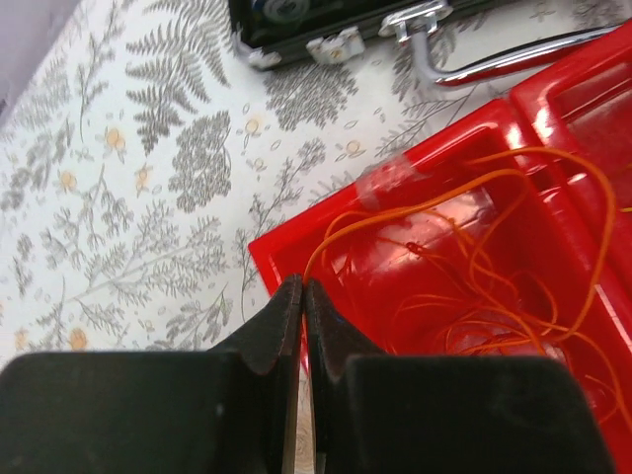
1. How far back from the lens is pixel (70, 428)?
0.030 meters.
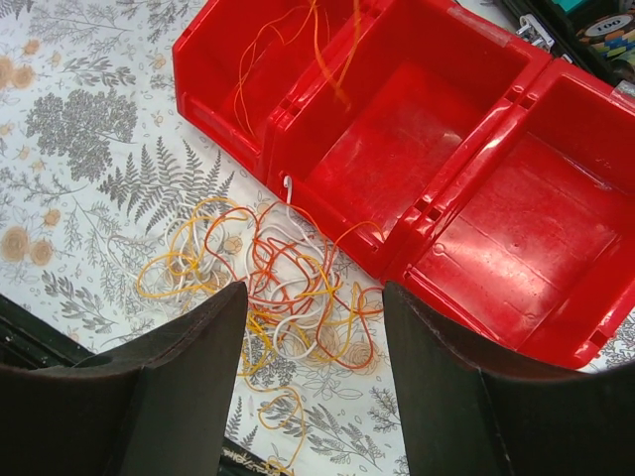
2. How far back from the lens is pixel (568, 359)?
0.216 meters.
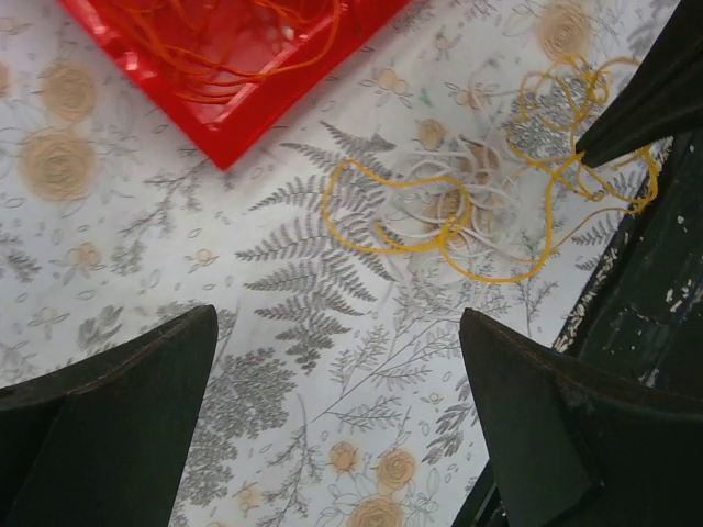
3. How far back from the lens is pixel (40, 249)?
0.242 meters.
